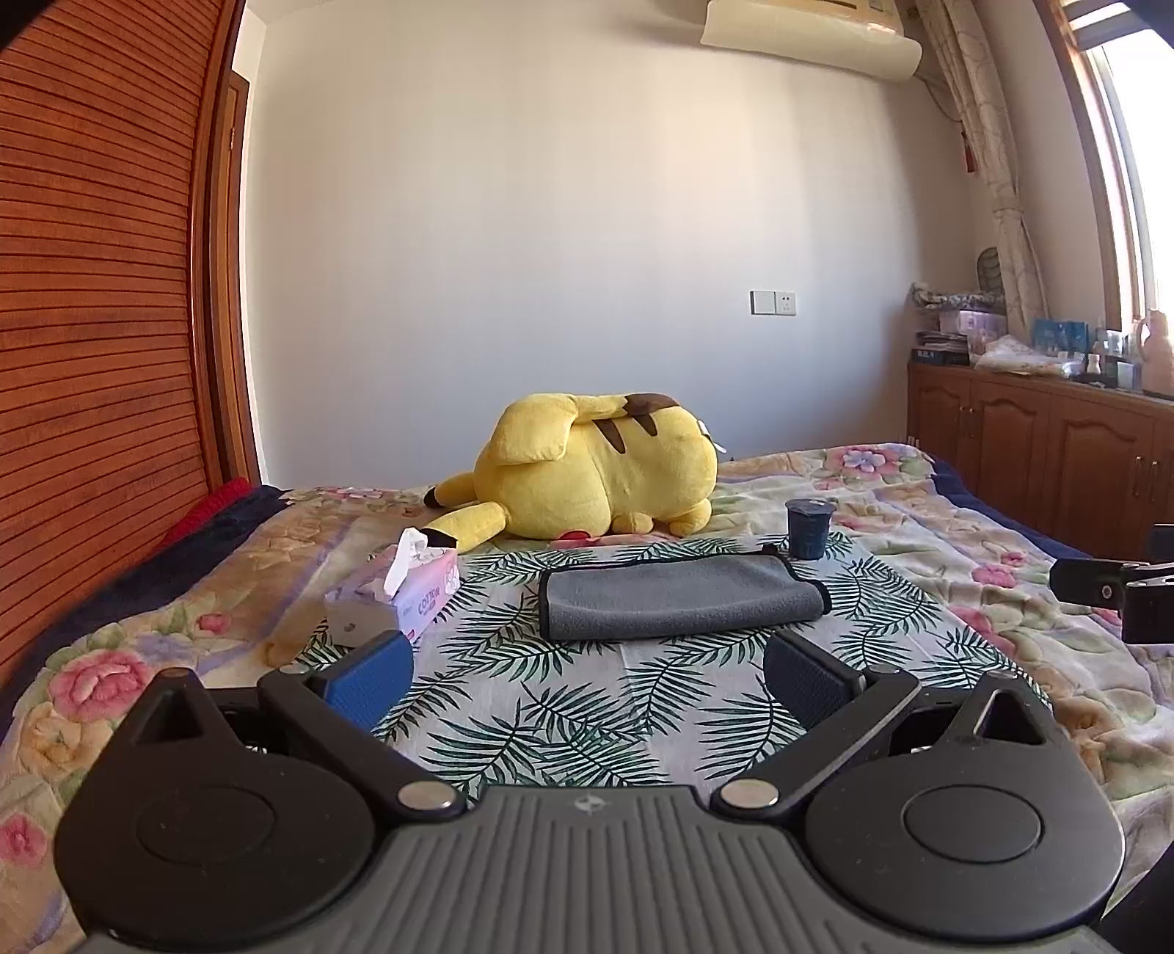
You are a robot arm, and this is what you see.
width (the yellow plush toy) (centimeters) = 21
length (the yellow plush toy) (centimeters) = 37
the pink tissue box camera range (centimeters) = 49
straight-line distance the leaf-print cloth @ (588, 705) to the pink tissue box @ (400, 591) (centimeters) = 21
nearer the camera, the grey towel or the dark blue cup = grey towel
